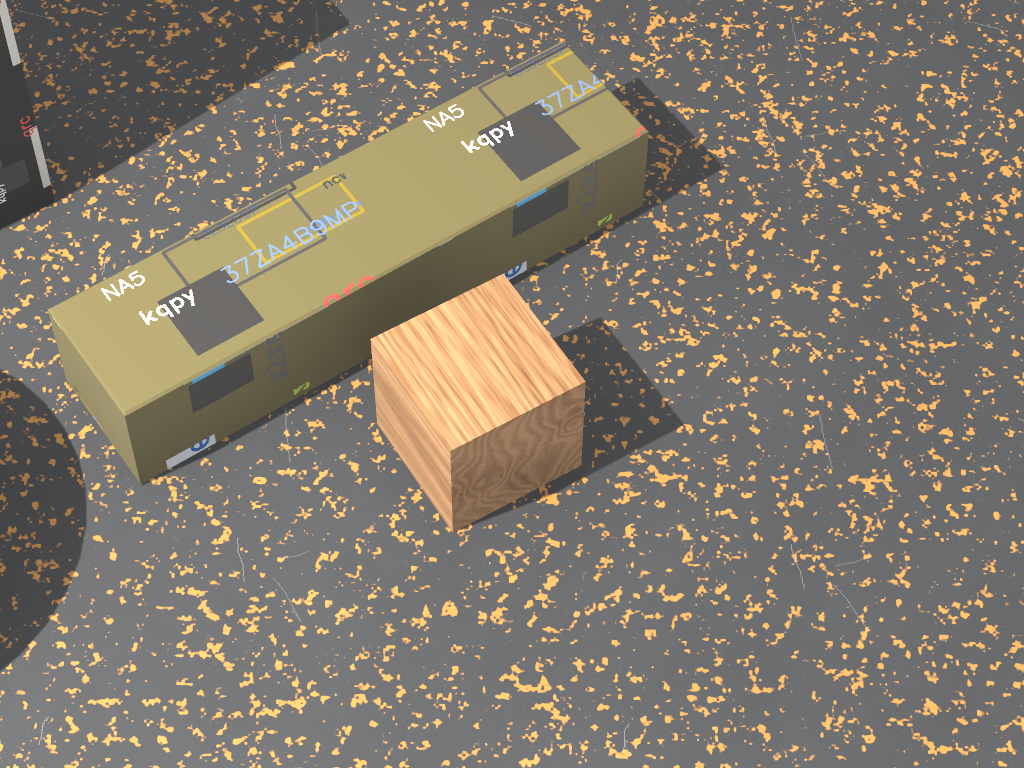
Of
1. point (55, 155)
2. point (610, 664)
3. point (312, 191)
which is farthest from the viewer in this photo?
point (55, 155)

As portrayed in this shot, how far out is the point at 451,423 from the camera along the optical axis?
0.680 meters

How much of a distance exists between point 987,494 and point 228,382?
23.0cm

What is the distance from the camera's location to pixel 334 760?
26.42 inches

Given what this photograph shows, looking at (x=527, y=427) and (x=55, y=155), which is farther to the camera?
(x=55, y=155)

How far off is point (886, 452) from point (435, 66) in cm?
20.9

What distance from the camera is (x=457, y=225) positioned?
0.728 metres

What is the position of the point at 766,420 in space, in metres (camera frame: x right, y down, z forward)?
(0.078, 0.011, 0.736)

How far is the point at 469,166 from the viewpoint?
741 millimetres

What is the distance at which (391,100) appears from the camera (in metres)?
0.807

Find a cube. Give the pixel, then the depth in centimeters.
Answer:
(478, 401), 68.5 centimeters

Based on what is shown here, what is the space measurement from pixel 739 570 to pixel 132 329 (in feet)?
0.632

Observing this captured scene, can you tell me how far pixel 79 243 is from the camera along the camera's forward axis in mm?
773

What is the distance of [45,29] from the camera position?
825 millimetres

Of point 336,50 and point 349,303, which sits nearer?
point 349,303

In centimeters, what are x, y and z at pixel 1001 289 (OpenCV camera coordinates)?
(15.6, -3.0, 76.4)

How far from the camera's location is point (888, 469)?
726mm

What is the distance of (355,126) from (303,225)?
0.083 m
